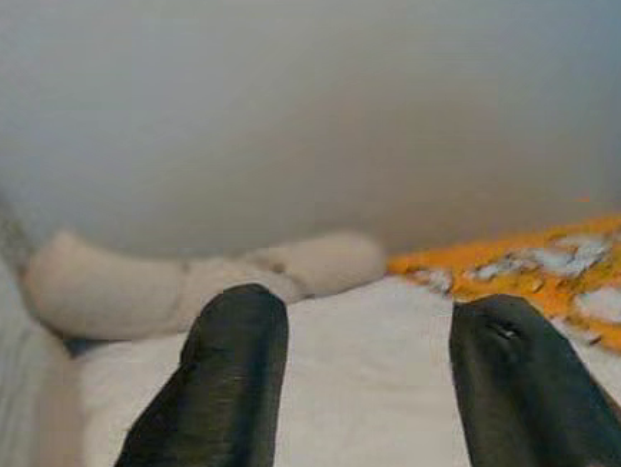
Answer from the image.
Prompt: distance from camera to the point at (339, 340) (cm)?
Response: 98.6 cm

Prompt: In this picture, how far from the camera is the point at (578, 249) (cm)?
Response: 135.1 cm

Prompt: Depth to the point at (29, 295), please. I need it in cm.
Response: 93.9 cm

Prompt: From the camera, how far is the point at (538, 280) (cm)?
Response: 116.7 cm

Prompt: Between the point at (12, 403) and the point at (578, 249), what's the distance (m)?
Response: 1.206 m

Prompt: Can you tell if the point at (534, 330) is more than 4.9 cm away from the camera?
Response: Yes

